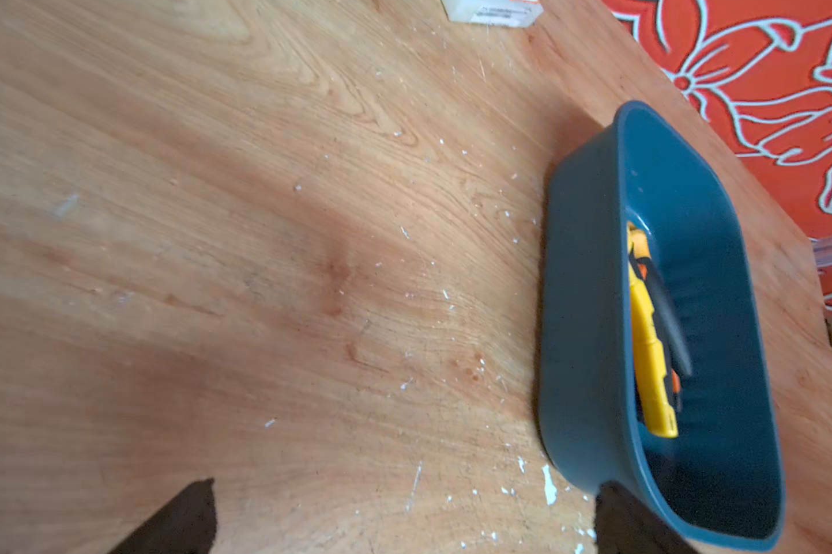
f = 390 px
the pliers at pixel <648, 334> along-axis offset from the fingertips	14.8 centimetres
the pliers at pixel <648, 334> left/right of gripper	Right
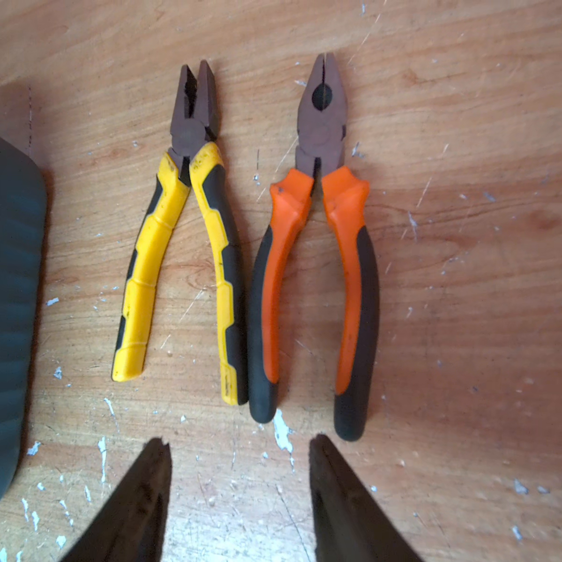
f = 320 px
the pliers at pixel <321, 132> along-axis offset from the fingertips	9.7 centimetres
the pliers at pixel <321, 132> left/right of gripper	Right
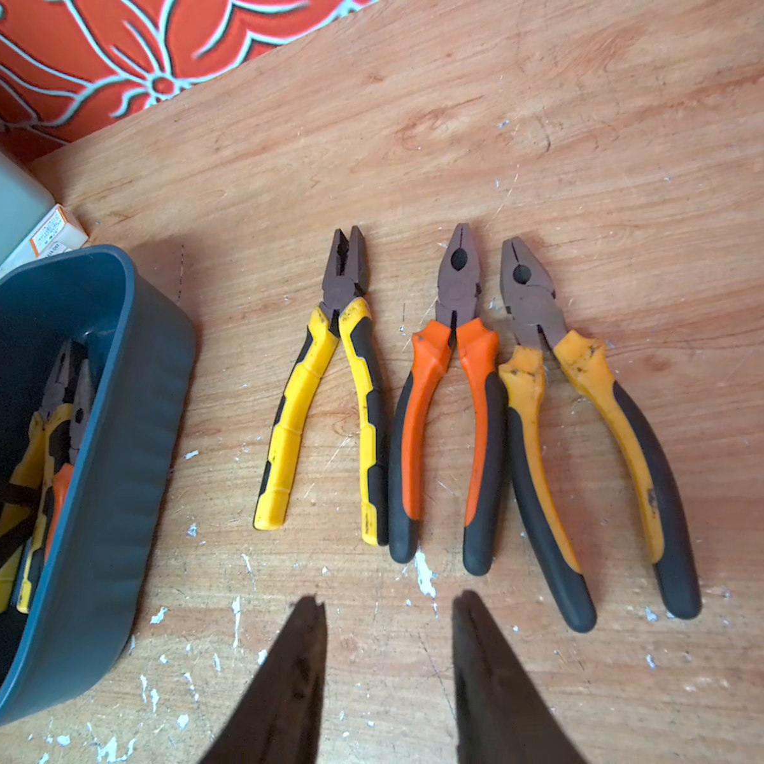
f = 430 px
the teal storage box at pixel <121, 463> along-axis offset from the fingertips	12.1 centimetres
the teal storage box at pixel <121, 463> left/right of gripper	Left
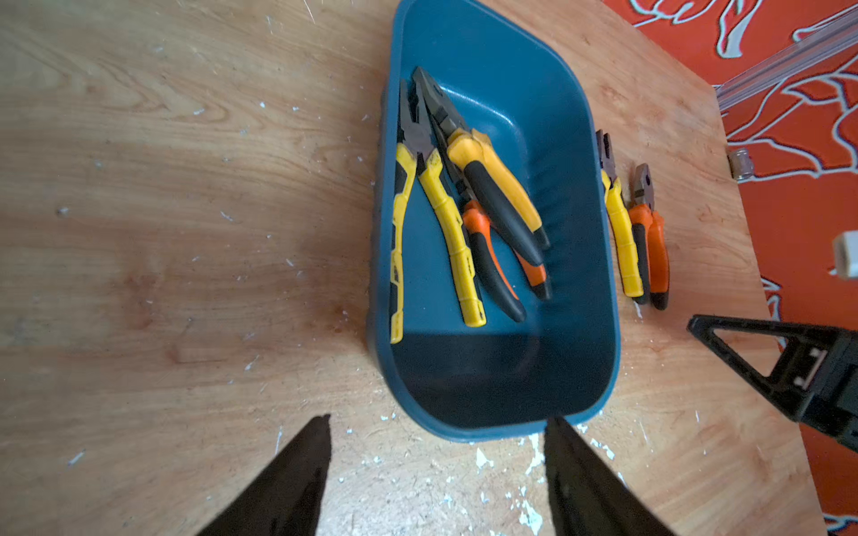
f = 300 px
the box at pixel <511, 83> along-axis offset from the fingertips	22.3 centimetres
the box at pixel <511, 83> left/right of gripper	Right
